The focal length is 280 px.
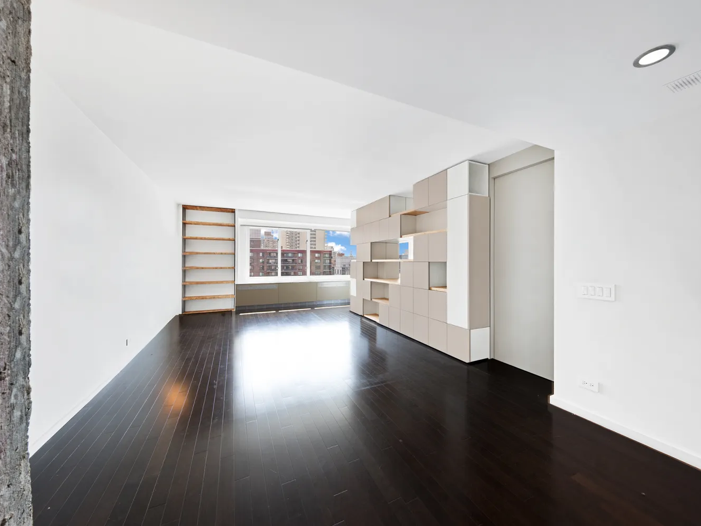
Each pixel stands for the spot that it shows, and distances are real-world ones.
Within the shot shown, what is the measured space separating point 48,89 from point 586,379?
4.61 meters

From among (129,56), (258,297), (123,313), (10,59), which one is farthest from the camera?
(258,297)

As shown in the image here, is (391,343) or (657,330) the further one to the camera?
(391,343)

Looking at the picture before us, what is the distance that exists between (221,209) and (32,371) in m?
5.92

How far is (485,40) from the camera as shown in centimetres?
134

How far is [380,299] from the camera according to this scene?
585 cm

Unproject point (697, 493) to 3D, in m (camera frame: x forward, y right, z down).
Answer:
(1.57, 2.02, 1.33)

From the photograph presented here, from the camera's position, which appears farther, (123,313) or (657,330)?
(123,313)

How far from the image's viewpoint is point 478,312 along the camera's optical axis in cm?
355

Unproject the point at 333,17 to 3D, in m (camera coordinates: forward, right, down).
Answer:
(1.26, -0.07, -1.08)

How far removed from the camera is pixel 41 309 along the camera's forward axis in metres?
2.00

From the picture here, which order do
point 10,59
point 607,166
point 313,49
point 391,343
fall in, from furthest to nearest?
point 391,343 > point 607,166 > point 313,49 > point 10,59

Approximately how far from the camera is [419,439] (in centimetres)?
208

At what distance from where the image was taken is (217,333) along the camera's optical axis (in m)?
5.19

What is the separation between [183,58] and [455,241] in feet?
10.6

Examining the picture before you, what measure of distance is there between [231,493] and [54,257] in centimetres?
206

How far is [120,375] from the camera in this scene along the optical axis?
328 cm

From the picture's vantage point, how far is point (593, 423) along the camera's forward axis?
225 cm

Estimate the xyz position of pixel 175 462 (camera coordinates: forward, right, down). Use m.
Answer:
(1.91, -1.13, 1.30)

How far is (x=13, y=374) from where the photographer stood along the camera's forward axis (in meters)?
0.76

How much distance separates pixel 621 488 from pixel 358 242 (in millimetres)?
5398

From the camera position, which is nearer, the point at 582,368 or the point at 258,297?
the point at 582,368

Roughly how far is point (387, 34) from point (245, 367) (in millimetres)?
3544
